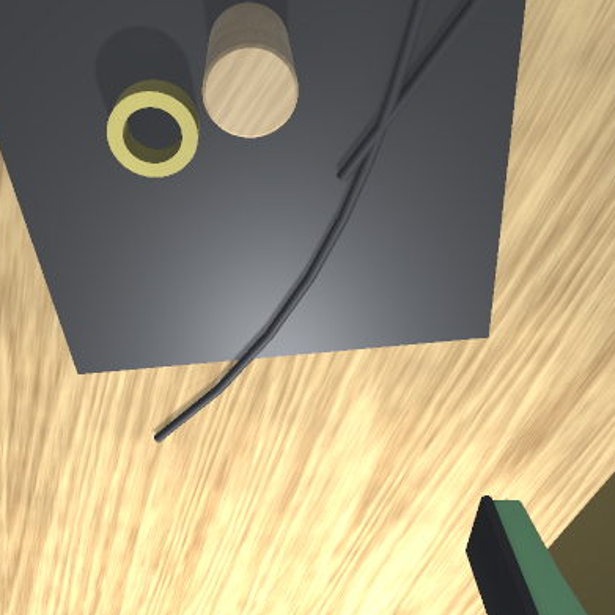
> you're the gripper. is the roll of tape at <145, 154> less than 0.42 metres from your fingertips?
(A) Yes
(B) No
A
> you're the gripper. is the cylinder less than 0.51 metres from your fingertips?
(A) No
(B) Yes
B
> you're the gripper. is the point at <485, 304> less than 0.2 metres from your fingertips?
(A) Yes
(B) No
B
